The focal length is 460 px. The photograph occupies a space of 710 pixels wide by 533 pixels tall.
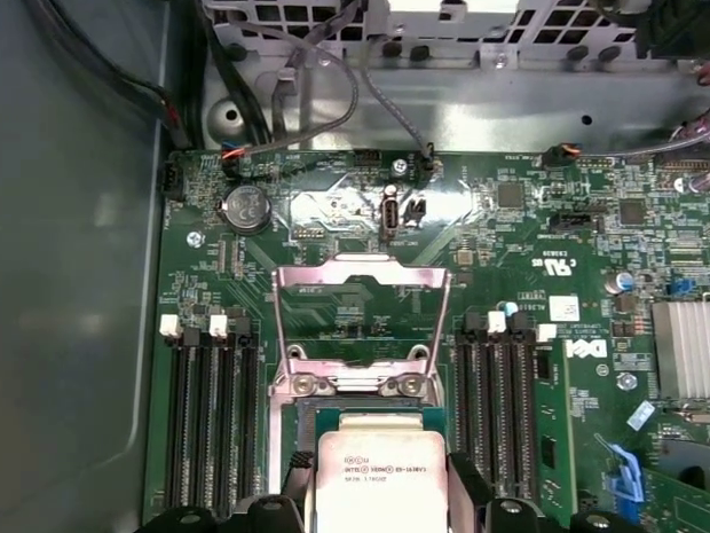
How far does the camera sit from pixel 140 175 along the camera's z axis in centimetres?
19.4

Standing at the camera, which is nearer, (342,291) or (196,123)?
(342,291)

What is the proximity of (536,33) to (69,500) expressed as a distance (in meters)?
0.280

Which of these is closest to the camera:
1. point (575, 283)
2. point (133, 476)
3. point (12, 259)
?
point (12, 259)

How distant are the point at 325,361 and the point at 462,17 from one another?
0.137 m

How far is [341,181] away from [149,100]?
0.087 m

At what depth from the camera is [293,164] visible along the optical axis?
0.216m

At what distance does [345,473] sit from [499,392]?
84 mm

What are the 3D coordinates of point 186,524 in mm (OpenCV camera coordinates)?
(-38, 57, 98)

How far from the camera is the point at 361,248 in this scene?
210 millimetres

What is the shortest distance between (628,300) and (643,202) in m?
0.050

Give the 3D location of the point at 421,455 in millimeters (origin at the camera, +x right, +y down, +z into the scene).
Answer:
(22, 62, 147)

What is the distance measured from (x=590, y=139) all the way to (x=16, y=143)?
24.5cm

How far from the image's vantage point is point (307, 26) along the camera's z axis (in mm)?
223

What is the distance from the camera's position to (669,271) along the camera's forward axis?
0.212 m

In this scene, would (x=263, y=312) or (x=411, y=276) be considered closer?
(x=411, y=276)

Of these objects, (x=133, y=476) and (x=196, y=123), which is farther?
(x=196, y=123)

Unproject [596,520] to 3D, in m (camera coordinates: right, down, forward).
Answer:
(0.054, 0.057, 0.101)

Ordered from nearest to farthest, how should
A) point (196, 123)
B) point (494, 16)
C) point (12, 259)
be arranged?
1. point (12, 259)
2. point (494, 16)
3. point (196, 123)

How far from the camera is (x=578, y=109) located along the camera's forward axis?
240 mm

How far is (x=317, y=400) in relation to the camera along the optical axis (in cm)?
19.3

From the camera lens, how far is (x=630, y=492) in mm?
182

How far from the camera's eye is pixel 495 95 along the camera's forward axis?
0.786ft
